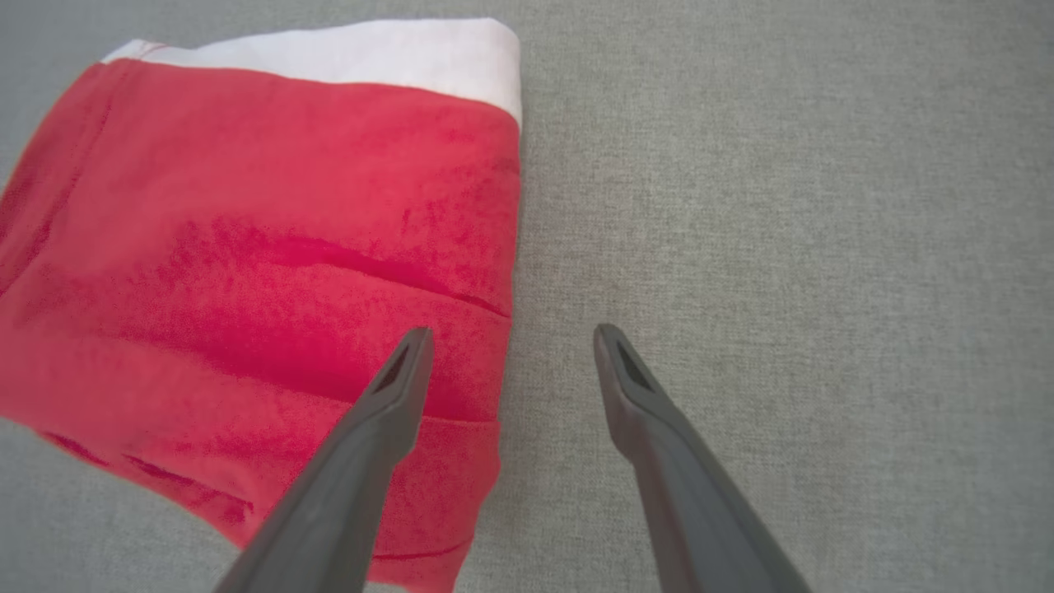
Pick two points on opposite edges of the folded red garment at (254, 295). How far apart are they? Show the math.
Real span ≈ 16.0 cm
Endpoints: (223, 534), (284, 70)
Span in the image = sqrt((284 - 223)^2 + (534 - 70)^2) = 468 px
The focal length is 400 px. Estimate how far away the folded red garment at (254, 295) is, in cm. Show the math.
Depth = focal length * real span / span in the image = 400 * 16.0 / 468 = 13.7 cm
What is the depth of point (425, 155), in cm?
12.4
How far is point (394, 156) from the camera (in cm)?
12.8
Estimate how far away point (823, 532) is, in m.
0.12
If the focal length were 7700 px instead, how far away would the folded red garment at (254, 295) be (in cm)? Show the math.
Depth = focal length * real span / span in the image = 7700 * 16.0 / 468 = 263.2 cm
